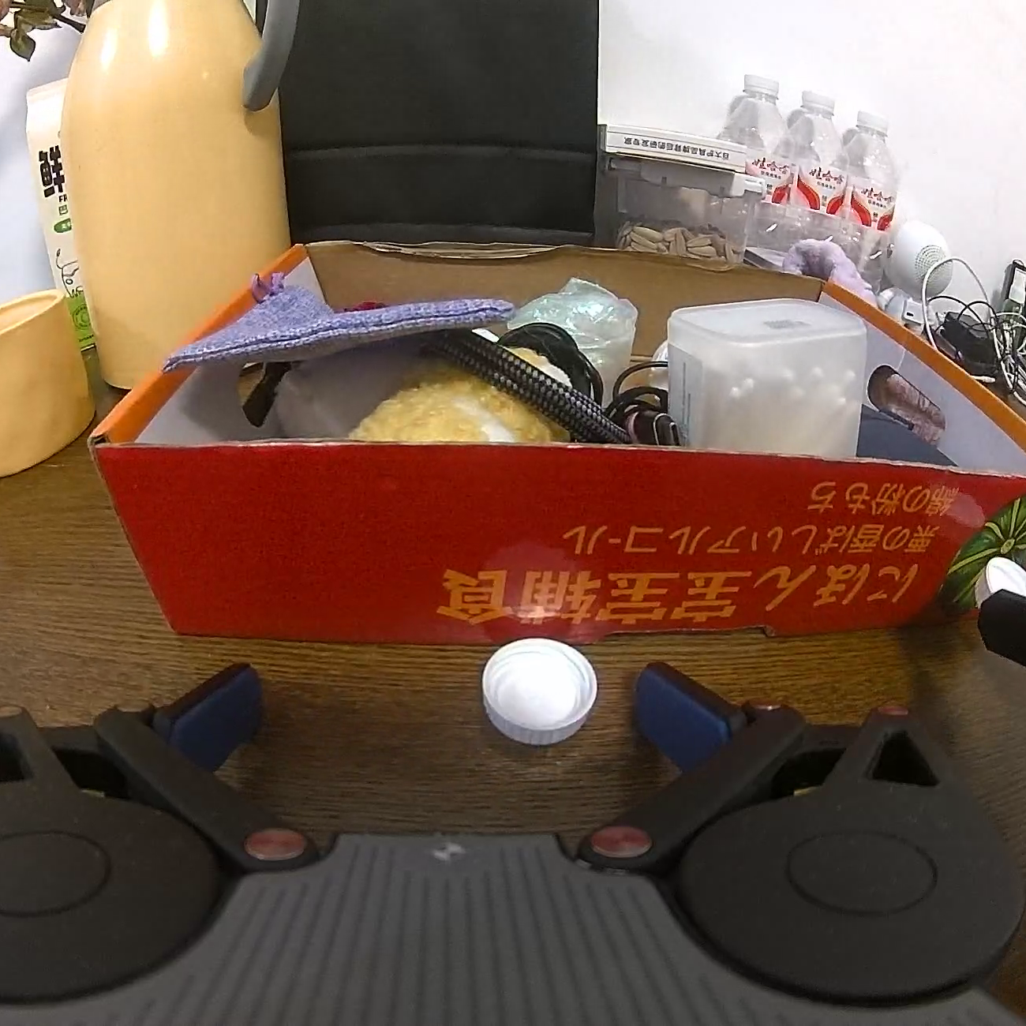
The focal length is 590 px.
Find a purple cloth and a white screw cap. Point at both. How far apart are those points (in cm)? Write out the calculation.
Purple cloth: pixel (306, 326), depth ≈ 14.4 cm
White screw cap: pixel (539, 685), depth ≈ 14.6 cm
Gap in the image plane ≈ 11.0 cm
Depth gap = 14.6 − 14.4 = 0.2 cm
Total distance = √(gap in the image plane² + depth gap²) = √(11.0² + 0.2²) = 11.0 cm
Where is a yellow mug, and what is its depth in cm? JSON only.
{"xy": [4, 379], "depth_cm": 22.5}
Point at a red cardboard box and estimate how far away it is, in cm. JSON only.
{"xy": [254, 536], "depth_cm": 14.0}
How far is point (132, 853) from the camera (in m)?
0.05
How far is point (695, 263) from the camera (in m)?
0.30
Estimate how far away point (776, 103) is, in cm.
36.7
